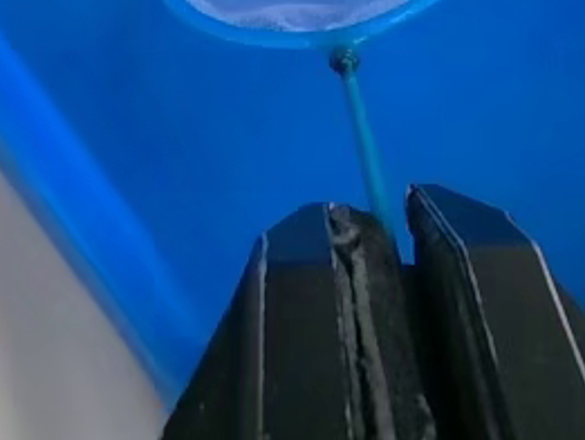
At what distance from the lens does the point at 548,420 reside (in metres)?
0.060

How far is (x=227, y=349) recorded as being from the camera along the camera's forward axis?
0.069m

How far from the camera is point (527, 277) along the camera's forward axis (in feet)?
0.234

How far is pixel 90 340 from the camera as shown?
0.635ft

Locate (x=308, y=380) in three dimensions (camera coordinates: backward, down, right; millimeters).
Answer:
(-63, 11, 1)

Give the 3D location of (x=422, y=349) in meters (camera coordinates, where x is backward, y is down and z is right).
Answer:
(-0.072, 0.010, 0.011)

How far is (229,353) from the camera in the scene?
68 millimetres

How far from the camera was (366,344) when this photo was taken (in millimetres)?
69

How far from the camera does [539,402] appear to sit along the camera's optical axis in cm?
6.1

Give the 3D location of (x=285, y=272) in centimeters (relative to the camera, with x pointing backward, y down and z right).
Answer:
(-7.3, 0.4, -0.1)

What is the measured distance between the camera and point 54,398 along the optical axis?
0.189m

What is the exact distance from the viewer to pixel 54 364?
19.1 cm
